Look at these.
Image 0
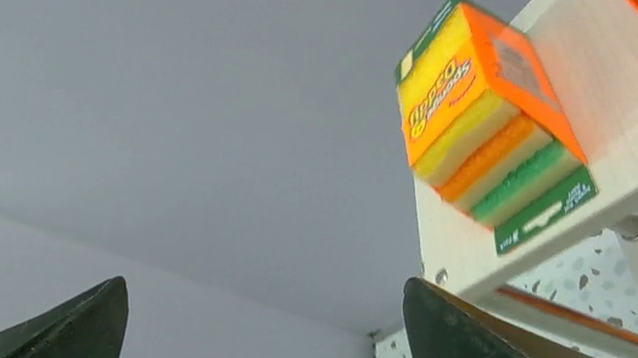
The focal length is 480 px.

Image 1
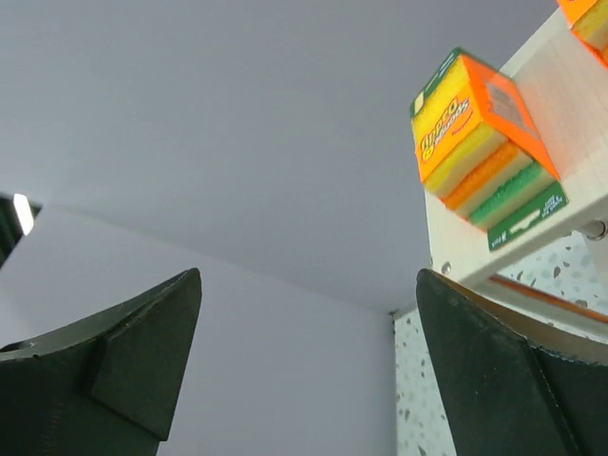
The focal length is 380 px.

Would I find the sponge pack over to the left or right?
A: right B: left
A
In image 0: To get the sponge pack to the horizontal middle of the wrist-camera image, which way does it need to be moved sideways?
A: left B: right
A
